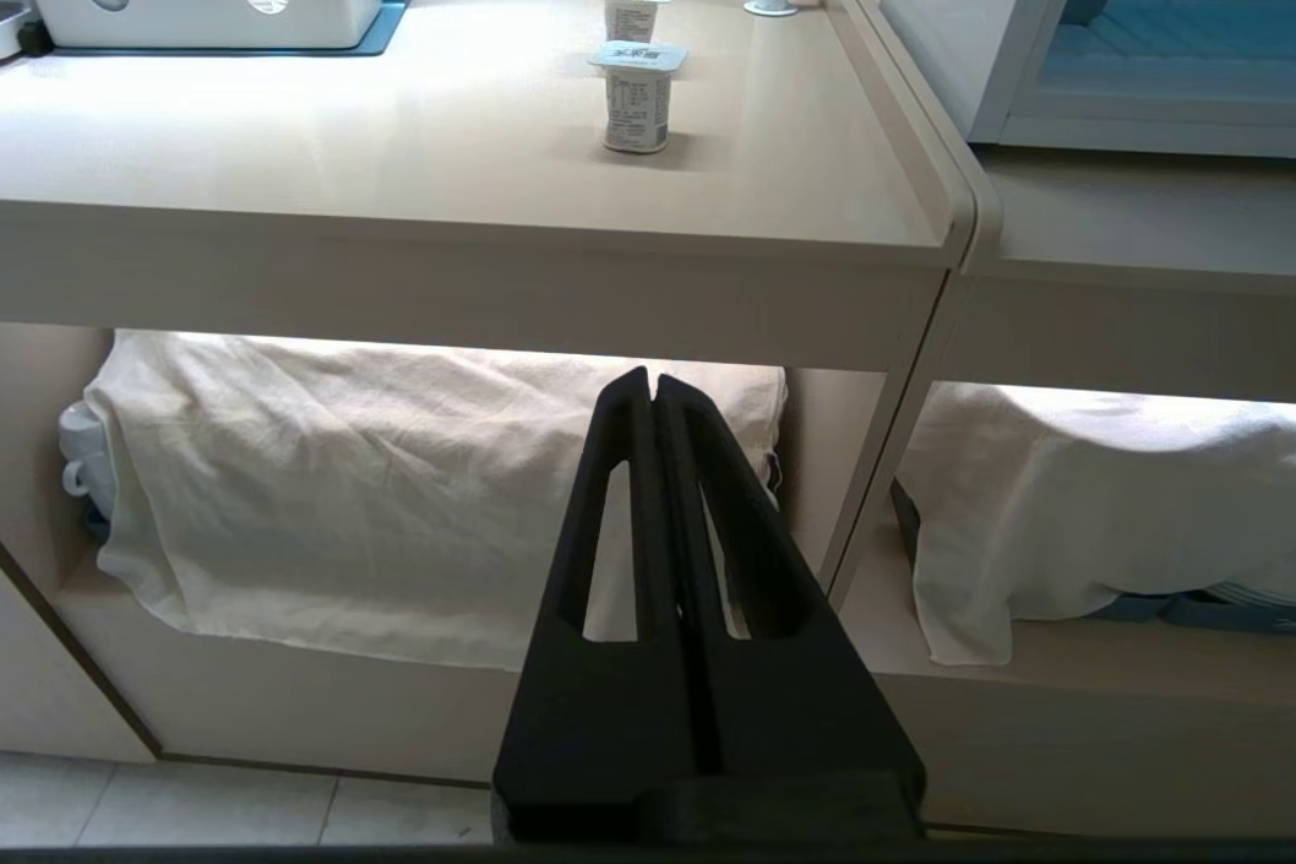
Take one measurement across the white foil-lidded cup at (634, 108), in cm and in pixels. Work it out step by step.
Real size ~ 7.1 cm
Edges: (631, 152), (639, 43)
Size in the image = sqrt((639 - 631)**2 + (152 - 43)**2) = 109 px
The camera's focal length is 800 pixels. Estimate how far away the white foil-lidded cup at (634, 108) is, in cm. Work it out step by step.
Depth = focal length * real size / size in the image = 800 * 7.1 / 109 = 52.1 cm
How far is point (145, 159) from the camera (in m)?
0.550
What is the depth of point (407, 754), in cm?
105.6
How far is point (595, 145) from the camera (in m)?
0.577
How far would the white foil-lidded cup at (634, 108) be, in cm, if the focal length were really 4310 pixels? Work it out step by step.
Depth = focal length * real size / size in the image = 4310 * 7.1 / 109 = 280.7 cm
